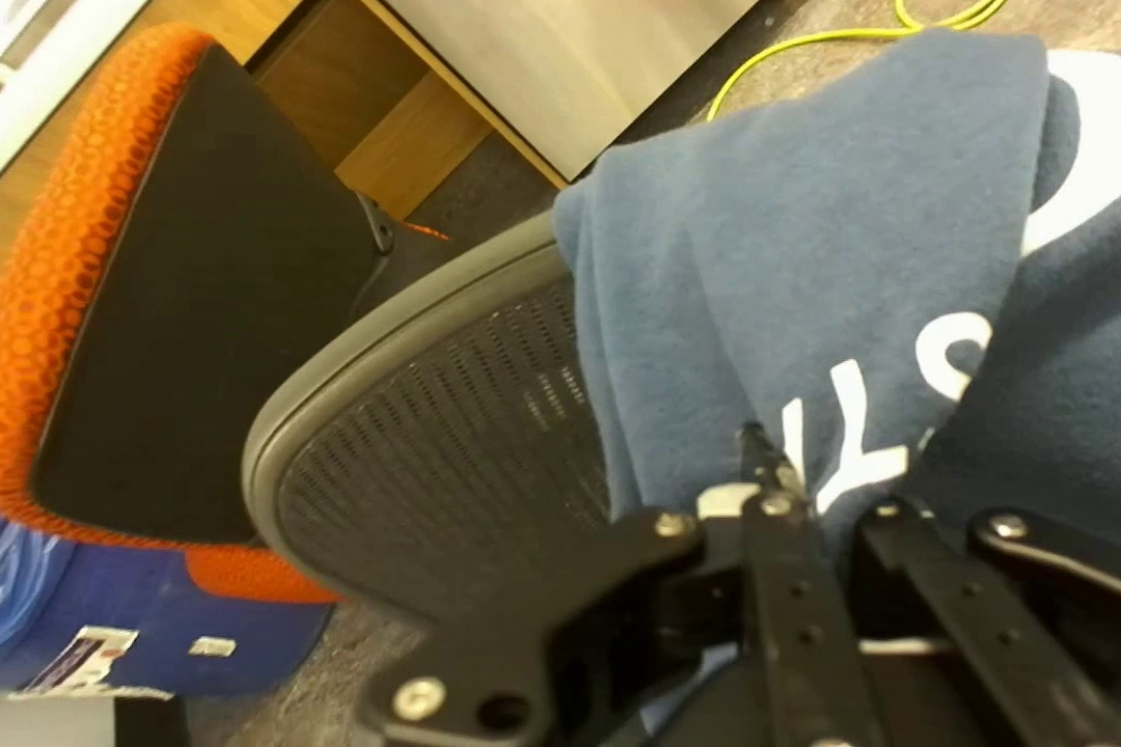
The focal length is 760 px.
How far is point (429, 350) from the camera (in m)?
0.285
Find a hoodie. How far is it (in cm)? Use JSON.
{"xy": [836, 228], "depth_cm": 15.3}
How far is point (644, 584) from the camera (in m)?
0.109
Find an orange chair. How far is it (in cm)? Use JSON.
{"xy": [89, 291], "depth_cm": 57.3}
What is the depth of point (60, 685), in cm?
127.3
